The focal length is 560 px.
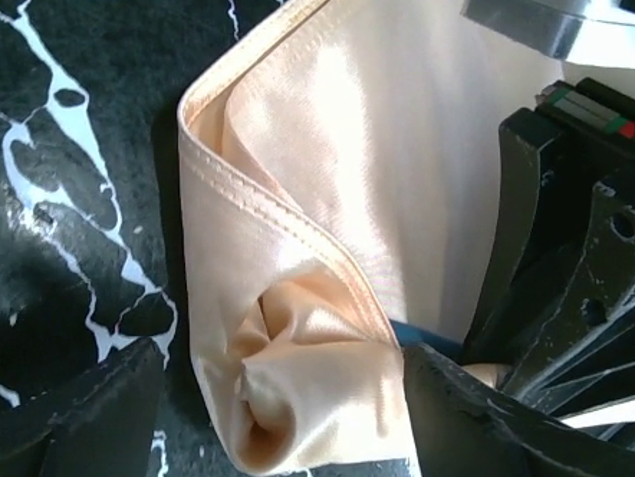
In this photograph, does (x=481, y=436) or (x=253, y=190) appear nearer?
(x=481, y=436)

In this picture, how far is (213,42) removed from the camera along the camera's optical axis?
0.166 metres

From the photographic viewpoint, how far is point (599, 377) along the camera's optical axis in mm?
199

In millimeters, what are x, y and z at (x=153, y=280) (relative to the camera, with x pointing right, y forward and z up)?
(-47, 158, -12)

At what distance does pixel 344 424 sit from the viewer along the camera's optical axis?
164mm

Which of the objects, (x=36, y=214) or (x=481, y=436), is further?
(x=36, y=214)

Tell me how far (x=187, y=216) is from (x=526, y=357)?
12.6cm

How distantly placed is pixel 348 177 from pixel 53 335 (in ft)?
0.362

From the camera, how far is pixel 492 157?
254 mm

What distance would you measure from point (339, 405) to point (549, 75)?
19.4cm

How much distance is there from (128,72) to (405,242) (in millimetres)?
120

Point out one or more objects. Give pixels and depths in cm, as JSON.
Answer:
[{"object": "napkin", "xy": [292, 380], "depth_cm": 15.7}]

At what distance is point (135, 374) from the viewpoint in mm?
113

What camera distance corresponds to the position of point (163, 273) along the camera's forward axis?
159mm

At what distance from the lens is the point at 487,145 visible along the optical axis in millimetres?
251

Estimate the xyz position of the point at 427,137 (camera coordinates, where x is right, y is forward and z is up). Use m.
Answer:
(0.043, 0.227, 0.040)

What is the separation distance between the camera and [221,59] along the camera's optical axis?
0.548ft

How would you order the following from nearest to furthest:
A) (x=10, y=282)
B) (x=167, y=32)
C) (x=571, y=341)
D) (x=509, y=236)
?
1. (x=10, y=282)
2. (x=167, y=32)
3. (x=571, y=341)
4. (x=509, y=236)
